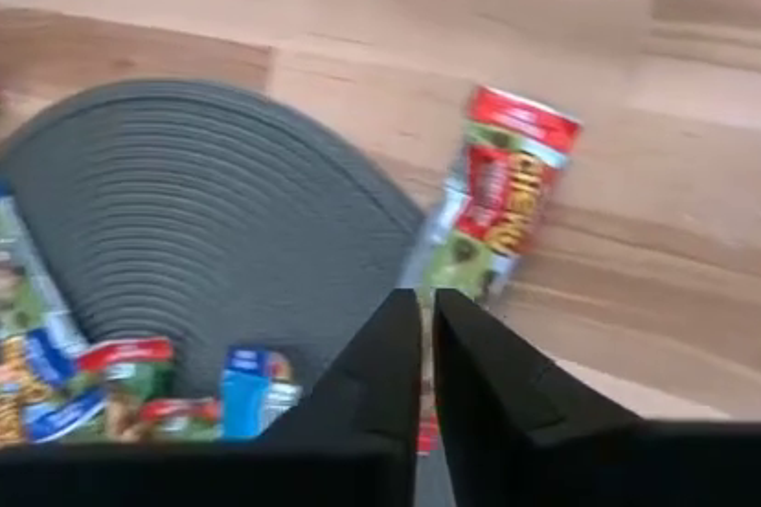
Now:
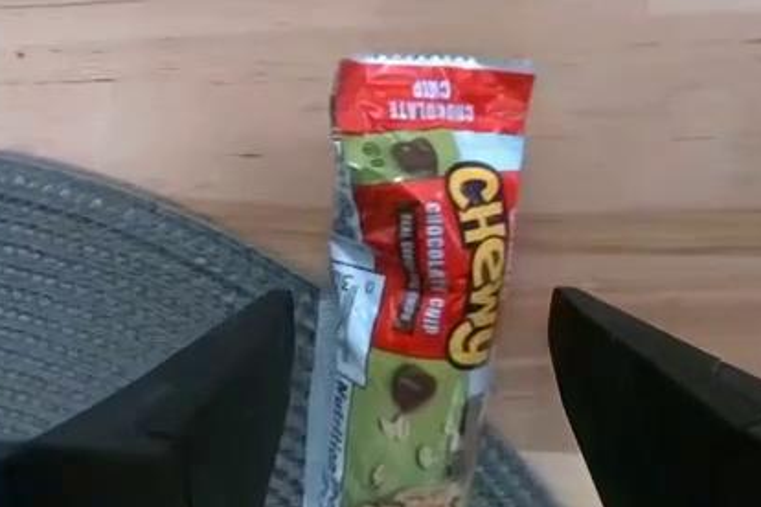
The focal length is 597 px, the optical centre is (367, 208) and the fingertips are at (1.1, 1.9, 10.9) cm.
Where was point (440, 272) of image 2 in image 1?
[495, 197]
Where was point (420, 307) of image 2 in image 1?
[480, 213]
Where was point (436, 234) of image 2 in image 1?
[499, 177]
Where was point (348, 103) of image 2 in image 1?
[476, 106]
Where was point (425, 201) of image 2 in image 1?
[498, 160]
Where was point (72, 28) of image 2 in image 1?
[338, 51]
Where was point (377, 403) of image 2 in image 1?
[446, 255]
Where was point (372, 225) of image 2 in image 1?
[470, 164]
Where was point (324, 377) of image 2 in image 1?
[423, 241]
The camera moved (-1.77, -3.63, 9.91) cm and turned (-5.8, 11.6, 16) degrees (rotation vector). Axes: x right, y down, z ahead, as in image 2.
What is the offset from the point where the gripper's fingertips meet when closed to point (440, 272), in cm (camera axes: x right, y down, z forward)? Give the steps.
Match in image 1: (495, 197)
Lens distortion: small
Without the rotation = (495, 197) rotated by (5.8, -11.6, -16) degrees = (358, 120)
Disparity in y = 120 - 272 = -152 px
Pixels from centre = 120 - 208 = -88 px
Depth = (focal length · move down - pixels from centre · move ahead) / disparity = (597 · (-3.63) - (-88) · 9.91) / (-152) = (-2167.11 - (-872.08)) / (-152) = -1295.03 / (-152) = 8.5 cm
Right of the camera = (x - centre x) · depth / focal length = (440 - 367) · 8.5 / 597 = 1.0 cm
Down from the camera = (y - centre y) · depth / focal length = (272 - 208) · 8.5 / 597 = 0.9 cm
Offset = (right, down, depth) - fingertips = (1.0, 0.9, 8.5) - (1.1, 1.9, 10.9) = (-0.1, -1.0, -2.4) cm
Between the fingers? maybe
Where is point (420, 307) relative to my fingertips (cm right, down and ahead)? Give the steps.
Match in image 1: (480, 213)
Lens distortion: small
Without the rotation = (480, 213) rotated by (5.8, -11.6, -16) degrees = (348, 139)
Disparity in y = 139 - 307 = -168 px
Pixels from centre = 139 - 208 = -69 px
Depth = (focal length · move down - pixels from centre · move ahead) / disparity = (597 · (-3.63) - (-69) · 9.91) / (-168) = (-2167.11 - (-683.79)) / (-168) = -1483.32 / (-168) = 8.8 cm
Right of the camera = (x - centre x) · depth / focal length = (420 - 367) · 8.8 / 597 = 0.8 cm
Down from the camera = (y - centre y) · depth / focal length = (307 - 208) · 8.8 / 597 = 1.5 cm
Offset = (right, down, depth) - fingertips = (0.8, 1.5, 8.8) - (1.1, 1.9, 10.9) = (-0.3, -0.4, -2.1) cm
Between the fingers? maybe
